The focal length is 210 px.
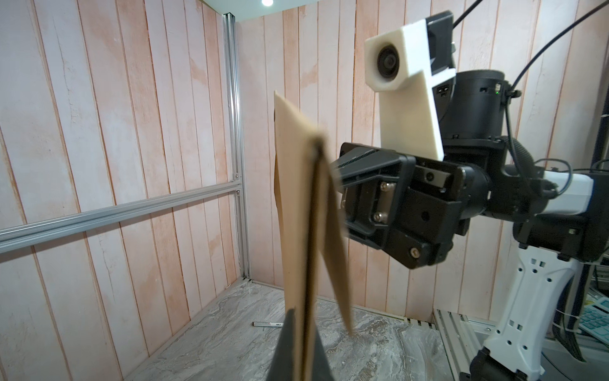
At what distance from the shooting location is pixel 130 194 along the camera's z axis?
1.740 feet

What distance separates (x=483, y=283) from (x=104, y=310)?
1009 mm

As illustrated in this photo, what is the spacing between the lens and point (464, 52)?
571mm

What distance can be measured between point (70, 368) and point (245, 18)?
102.0 centimetres

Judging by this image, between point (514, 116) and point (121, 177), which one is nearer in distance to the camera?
point (121, 177)

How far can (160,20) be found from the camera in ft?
1.89

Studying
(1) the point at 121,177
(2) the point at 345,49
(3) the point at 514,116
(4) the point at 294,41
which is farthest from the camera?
(4) the point at 294,41

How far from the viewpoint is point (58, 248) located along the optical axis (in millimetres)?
412

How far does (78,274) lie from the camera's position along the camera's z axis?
44.0 cm

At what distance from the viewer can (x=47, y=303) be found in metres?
0.40

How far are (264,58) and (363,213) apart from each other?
0.81 m

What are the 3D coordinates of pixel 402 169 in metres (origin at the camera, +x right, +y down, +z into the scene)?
(0.064, -0.015, 0.131)

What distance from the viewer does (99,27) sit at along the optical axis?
1.519 ft

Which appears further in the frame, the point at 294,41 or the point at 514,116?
the point at 294,41

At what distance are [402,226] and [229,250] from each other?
2.682 ft

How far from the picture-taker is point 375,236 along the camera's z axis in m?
0.14

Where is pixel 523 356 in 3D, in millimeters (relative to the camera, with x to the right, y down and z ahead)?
(372, 248, 350)
